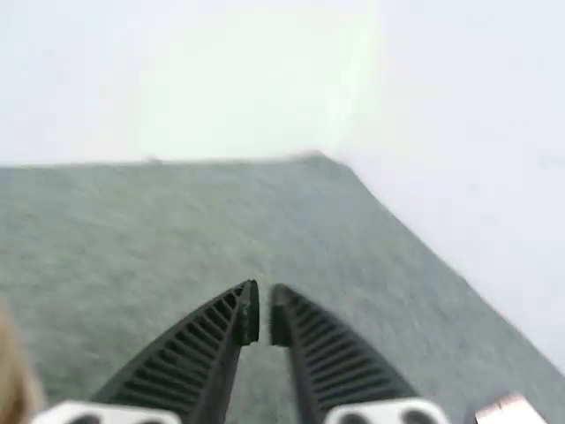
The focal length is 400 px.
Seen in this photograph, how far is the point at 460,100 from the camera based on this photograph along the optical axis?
0.442m

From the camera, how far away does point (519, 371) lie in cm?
35.8

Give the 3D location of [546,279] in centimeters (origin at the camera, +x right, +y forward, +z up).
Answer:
(26.4, 39.7, -6.6)

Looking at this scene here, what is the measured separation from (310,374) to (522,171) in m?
0.396

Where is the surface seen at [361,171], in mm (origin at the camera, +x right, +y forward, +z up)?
(124, 596, 60)

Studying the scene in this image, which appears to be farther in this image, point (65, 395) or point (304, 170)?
point (304, 170)

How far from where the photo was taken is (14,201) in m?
0.418

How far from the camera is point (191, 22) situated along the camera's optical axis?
0.455 metres

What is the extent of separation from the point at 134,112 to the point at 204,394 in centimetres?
46.6

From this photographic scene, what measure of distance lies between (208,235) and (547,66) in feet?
1.176

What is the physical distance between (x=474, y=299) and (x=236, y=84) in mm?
379

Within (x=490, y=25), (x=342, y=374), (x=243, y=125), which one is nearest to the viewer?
(x=342, y=374)

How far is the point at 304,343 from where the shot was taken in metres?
0.097

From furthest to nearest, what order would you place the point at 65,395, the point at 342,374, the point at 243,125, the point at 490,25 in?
1. the point at 243,125
2. the point at 490,25
3. the point at 65,395
4. the point at 342,374

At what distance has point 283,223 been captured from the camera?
1.530 feet

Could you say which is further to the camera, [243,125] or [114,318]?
[243,125]

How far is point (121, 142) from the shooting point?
507mm

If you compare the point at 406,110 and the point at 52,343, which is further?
the point at 406,110

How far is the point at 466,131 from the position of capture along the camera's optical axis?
443 millimetres

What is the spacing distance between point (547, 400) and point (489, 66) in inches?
12.38

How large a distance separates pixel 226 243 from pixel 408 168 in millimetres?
263

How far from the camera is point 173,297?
0.357m

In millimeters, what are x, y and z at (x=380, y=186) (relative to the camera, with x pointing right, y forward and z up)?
(146, 571, 36)
